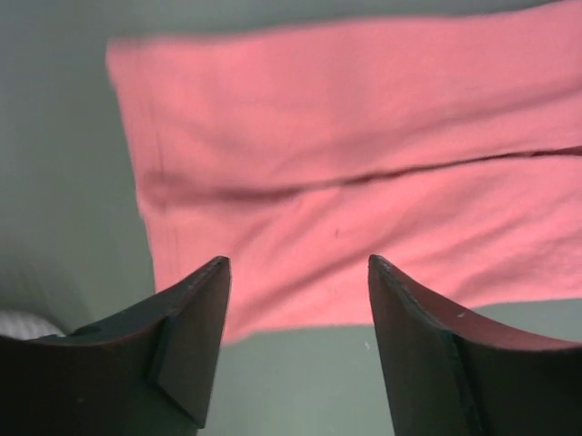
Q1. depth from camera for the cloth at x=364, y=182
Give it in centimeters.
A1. Somewhere near 27.4 centimeters.

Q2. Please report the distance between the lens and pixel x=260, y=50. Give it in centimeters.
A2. Pixel x=260, y=50 sits about 25.8 centimeters away.

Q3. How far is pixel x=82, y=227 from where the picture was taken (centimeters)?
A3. Somewhere near 29.6 centimeters.

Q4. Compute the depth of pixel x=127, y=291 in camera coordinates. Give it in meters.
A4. 0.308 meters, roughly.

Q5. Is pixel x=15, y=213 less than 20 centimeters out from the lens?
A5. nope

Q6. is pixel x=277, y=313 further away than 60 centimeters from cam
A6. nope

